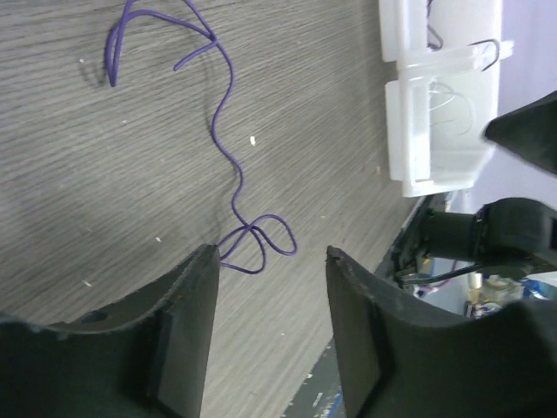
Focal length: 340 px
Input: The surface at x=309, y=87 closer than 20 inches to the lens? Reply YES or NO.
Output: YES
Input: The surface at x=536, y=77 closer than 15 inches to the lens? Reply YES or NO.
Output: NO
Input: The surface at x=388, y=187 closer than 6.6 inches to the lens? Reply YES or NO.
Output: NO
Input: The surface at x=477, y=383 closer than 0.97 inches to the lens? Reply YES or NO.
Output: NO
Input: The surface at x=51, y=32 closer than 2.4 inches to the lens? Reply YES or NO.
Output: NO
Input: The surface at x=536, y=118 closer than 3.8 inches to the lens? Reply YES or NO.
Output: NO
